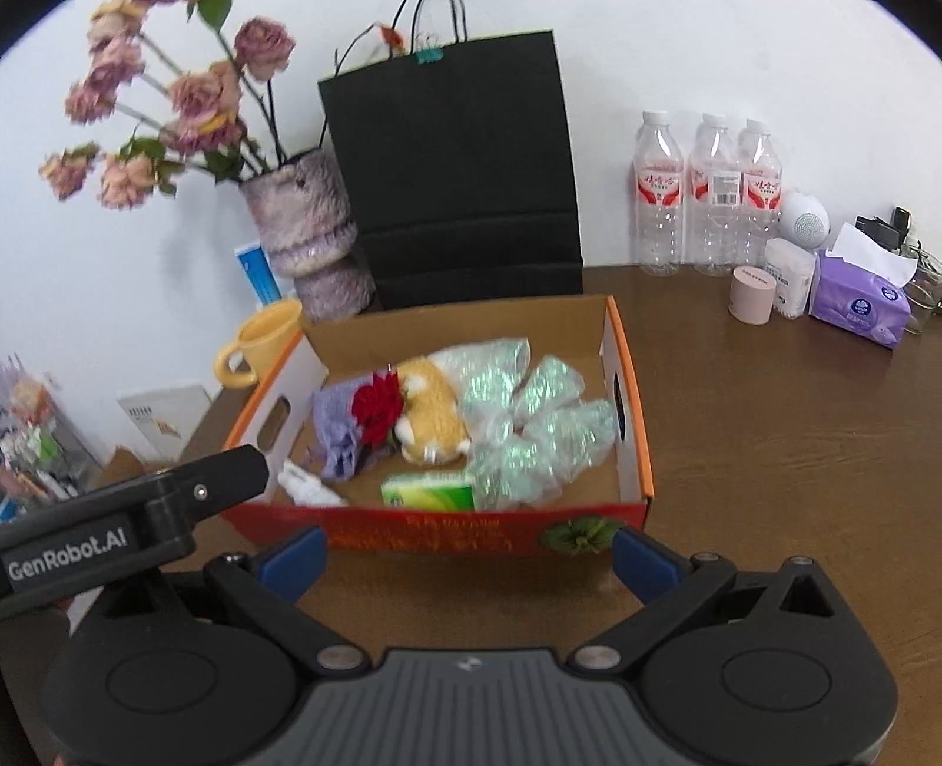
Next, the distance between the purple tissue pack at x=835, y=286 and the green packet at x=436, y=490. In cm, please. Tell me briefly.
It's about 50.9 cm.

Edge to edge, how wide is the tan plush toy at x=430, y=429 (cm)? Tell me briefly.
5.0 cm

In terms of distance to the camera, which is greater: the purple tissue pack at x=835, y=286 or the green packet at x=436, y=490? Tell me briefly.
The purple tissue pack is more distant.

How far is the tan plush toy at x=430, y=429 from where the picture was taken (cm)? Tell me briefly.
That's 33.9 cm.

